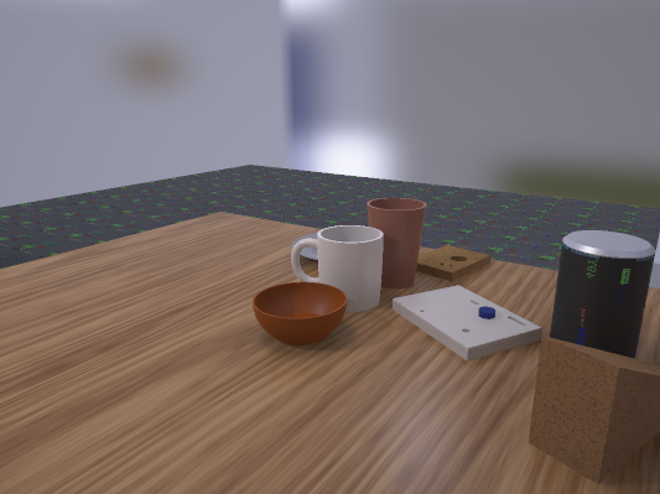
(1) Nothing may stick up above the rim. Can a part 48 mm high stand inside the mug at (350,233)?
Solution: yes
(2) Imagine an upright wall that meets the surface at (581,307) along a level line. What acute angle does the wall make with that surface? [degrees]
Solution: ~0 degrees
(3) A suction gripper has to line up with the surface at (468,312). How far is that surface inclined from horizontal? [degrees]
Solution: ~0 degrees
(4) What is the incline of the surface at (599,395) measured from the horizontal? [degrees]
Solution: ~90 degrees
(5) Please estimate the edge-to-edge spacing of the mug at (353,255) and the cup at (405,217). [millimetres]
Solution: ~11 mm
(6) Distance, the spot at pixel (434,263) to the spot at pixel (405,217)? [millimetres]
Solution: ~120 mm
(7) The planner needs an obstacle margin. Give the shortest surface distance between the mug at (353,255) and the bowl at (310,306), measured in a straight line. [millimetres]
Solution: ~16 mm
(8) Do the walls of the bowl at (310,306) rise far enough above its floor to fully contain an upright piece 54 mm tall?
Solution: no
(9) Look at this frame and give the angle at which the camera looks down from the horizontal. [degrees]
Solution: ~17 degrees
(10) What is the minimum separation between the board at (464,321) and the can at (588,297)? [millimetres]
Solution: ~8 mm
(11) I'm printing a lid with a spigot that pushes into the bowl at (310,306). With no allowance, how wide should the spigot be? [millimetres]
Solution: ~89 mm
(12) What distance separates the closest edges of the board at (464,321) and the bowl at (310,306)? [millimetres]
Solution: ~70 mm
